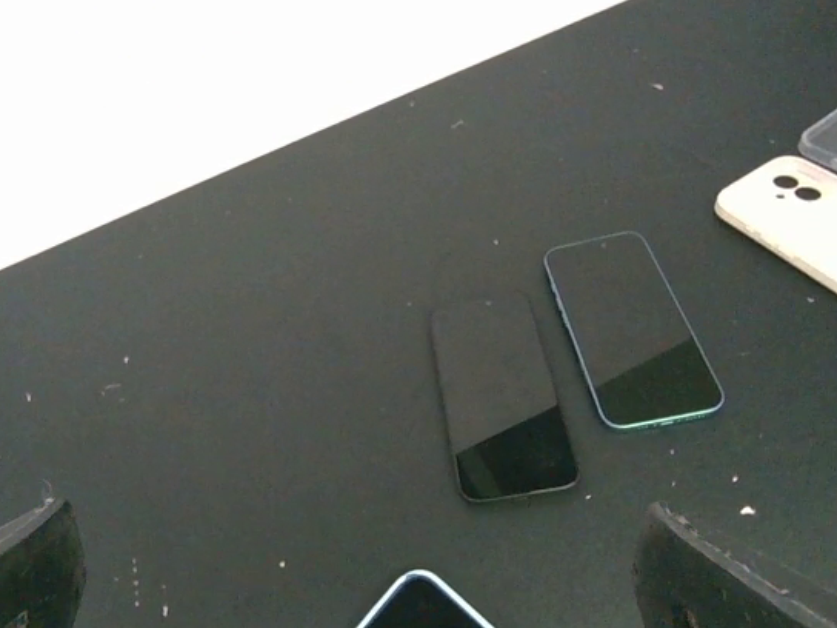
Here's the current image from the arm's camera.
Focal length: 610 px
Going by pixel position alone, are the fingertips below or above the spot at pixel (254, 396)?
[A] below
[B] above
[A]

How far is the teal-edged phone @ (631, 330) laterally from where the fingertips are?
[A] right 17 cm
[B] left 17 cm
[A]

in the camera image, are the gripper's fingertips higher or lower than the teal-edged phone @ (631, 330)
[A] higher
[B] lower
[B]

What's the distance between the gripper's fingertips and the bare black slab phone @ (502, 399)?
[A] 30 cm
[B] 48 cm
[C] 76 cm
[A]

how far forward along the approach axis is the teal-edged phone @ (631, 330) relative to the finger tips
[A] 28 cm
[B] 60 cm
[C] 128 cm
[A]

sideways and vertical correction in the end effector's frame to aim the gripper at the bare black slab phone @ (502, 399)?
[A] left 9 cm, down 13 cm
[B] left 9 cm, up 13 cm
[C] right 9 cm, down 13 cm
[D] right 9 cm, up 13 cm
[C]

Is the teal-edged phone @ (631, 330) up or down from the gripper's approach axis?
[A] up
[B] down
[B]

